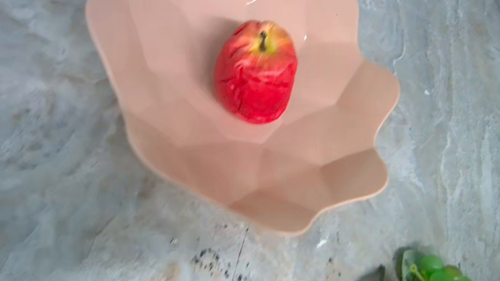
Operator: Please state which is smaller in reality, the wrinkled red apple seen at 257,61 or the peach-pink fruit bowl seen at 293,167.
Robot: The wrinkled red apple
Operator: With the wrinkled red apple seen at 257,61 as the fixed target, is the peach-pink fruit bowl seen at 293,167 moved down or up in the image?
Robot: Up
